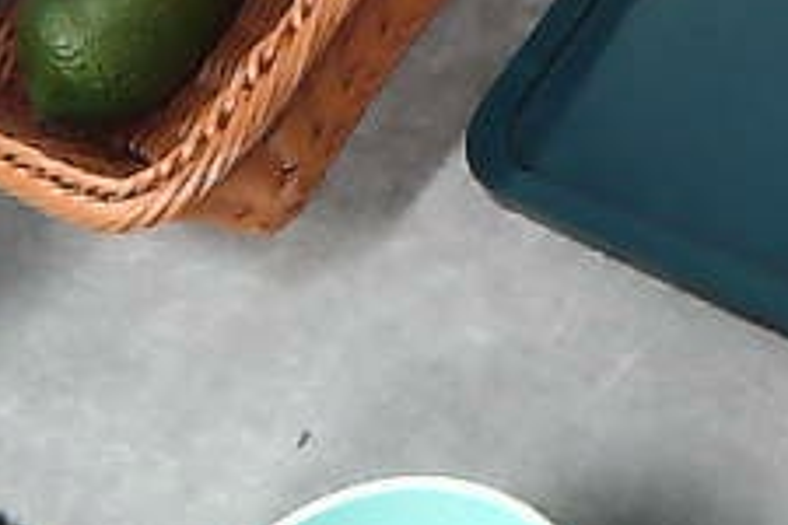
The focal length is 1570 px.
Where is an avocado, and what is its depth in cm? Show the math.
Position in the image: (127, 5)
Opposite edges: (19, 10), (236, 10)
Apparent span = 236 − 19 = 217 px
True span ≈ 6.7 cm
Distance from the camera = focal length × true span ÷ apparent span = 1570 × 6.7 ÷ 217 = 48.5 cm
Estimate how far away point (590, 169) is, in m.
0.446
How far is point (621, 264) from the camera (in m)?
0.429
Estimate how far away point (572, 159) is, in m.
0.451
